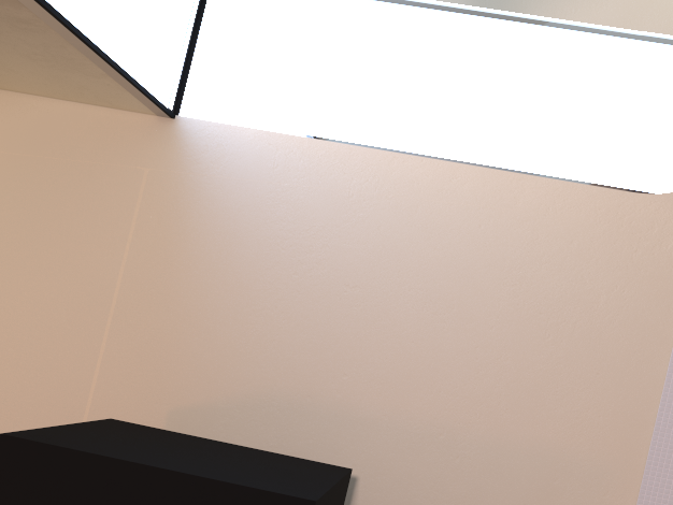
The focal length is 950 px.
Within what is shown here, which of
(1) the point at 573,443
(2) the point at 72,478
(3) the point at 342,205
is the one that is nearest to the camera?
(2) the point at 72,478

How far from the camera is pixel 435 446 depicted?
346 centimetres

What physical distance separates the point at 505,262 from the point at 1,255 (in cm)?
196

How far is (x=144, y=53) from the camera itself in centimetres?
350

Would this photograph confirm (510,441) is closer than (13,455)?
No

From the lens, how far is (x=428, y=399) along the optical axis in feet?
11.4

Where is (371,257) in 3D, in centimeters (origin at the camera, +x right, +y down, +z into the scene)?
(13, 2, 358)

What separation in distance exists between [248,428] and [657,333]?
155cm

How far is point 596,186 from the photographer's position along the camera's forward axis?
3514mm

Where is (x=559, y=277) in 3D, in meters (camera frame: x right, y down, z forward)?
(0.82, 0.09, 3.48)

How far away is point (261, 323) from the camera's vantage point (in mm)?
3604

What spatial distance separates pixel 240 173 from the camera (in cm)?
370

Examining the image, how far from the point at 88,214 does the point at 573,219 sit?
1853 mm

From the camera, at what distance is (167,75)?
3.75 m

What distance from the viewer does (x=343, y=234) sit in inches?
142

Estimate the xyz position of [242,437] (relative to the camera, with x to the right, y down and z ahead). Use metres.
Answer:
(-0.36, 0.70, 3.56)

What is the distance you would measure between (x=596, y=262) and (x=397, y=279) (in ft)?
2.40

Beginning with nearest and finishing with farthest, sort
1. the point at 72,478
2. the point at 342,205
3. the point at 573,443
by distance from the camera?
the point at 72,478 < the point at 573,443 < the point at 342,205

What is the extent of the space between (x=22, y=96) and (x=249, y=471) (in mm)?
1982

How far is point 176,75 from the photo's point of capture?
3792 mm

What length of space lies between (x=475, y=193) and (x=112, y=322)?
1.47 meters

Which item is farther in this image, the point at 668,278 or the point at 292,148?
the point at 292,148

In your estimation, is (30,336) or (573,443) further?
(30,336)
